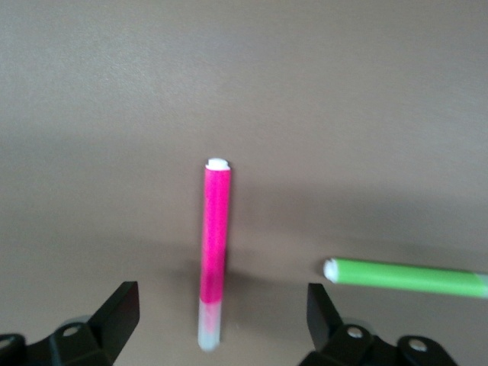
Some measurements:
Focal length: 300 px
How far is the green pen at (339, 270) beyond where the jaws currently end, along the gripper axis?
Estimated 1.2 inches.
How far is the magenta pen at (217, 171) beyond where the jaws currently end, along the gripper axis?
Estimated 1.3 inches.
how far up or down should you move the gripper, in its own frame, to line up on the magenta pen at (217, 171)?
Go 2.5 inches up.
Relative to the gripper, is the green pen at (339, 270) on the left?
No.
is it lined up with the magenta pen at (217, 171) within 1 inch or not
No.
